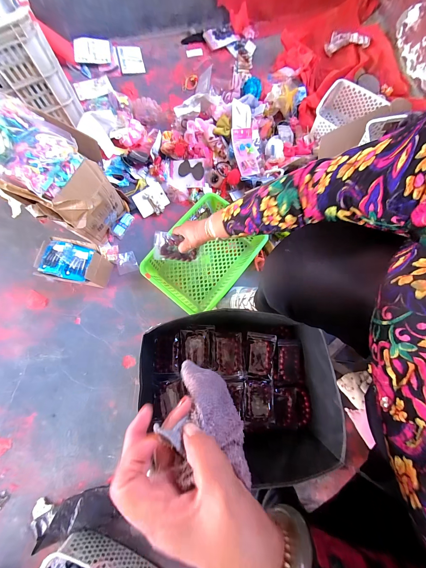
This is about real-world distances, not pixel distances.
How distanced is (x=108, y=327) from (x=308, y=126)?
3.166 ft

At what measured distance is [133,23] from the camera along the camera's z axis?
895mm

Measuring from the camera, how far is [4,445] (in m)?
0.594

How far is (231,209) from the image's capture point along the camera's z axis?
434 millimetres

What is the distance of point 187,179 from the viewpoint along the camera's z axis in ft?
2.457

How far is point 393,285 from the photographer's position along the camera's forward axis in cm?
19.9

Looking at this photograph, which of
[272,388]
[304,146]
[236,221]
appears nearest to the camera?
[236,221]

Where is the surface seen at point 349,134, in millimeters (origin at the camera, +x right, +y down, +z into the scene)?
(413, -451, 687)

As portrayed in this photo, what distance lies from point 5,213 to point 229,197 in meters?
0.746

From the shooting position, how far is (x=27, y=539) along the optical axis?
21.61 inches

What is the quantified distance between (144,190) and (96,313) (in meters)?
0.414

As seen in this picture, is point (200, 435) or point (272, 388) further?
point (272, 388)

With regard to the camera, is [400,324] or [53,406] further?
[53,406]

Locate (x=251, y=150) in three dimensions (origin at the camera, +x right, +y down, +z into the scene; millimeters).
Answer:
(122, -425, 724)

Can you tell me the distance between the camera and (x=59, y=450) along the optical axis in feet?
1.967

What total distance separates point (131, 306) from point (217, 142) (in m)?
0.579

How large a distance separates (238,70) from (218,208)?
66.0 cm

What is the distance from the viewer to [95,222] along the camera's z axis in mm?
613

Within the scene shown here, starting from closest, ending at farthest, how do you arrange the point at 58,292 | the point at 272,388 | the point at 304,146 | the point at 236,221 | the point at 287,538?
1. the point at 287,538
2. the point at 236,221
3. the point at 272,388
4. the point at 58,292
5. the point at 304,146

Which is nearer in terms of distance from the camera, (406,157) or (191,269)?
(406,157)

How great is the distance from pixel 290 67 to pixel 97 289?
107.8cm

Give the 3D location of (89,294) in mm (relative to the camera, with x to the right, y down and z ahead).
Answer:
(-372, 30, 687)

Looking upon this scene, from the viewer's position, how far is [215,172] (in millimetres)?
735
